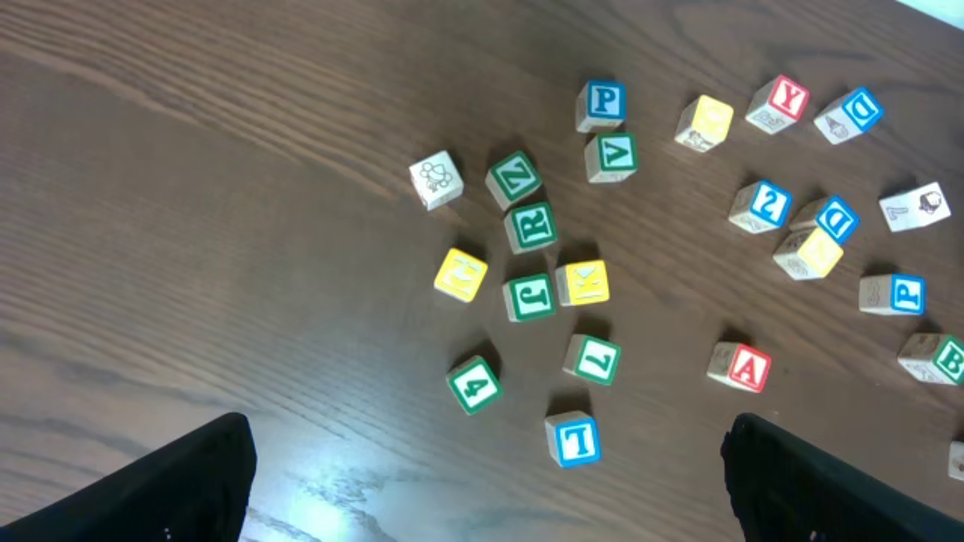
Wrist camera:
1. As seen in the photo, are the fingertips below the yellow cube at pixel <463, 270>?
Yes.
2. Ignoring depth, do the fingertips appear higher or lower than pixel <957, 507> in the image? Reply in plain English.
The fingertips are higher in the image.
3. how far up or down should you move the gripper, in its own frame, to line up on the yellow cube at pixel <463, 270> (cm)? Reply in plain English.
The gripper's vertical error to the yellow cube at pixel <463, 270>, expressed in its own frame, is 8.2 cm down.
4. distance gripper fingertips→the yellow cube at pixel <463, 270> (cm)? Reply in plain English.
Something like 25.8 cm.
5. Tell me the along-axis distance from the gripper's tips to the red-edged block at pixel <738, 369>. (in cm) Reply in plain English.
22.7 cm forward.
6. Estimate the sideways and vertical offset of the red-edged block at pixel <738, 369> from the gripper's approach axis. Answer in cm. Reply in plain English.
Shift 19.2 cm to the right and 15.6 cm down.
